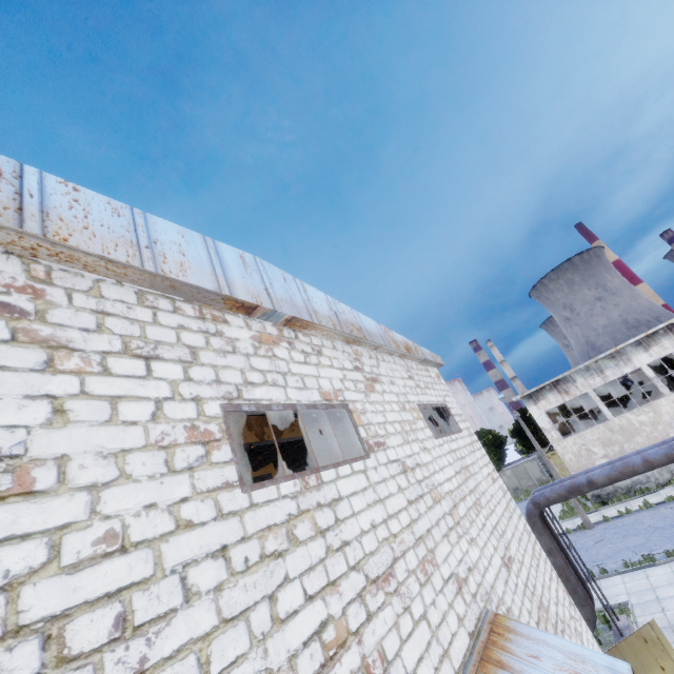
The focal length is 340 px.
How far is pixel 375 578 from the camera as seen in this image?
4.32m

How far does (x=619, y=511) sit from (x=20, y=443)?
1266 inches

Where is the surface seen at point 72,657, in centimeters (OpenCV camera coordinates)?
(-159, 193, 203)

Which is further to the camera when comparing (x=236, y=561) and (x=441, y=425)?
(x=441, y=425)

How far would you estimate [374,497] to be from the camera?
530 cm

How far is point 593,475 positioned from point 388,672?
12607mm

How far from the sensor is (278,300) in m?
5.87

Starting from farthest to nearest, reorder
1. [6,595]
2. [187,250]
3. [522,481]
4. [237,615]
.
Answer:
[522,481]
[187,250]
[237,615]
[6,595]

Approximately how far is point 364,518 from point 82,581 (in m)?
3.47

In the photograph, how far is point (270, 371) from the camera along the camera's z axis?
5.07 meters

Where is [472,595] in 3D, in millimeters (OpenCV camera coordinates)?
(2362, 4513, 5883)

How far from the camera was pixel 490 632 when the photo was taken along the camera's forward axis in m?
5.40

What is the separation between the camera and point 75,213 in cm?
354

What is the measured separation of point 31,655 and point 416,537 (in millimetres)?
4994

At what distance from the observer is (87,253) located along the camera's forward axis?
3.43m

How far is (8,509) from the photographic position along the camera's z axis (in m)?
2.17

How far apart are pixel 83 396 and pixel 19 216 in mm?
1748

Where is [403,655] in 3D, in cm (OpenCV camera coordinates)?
(79, 376, 398)

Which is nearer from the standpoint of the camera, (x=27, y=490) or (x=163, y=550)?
(x=27, y=490)

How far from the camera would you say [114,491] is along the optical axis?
8.77 ft

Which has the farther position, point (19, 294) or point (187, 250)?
point (187, 250)

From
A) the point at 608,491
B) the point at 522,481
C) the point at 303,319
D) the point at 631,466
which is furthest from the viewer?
the point at 522,481

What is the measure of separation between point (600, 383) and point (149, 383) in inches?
1354
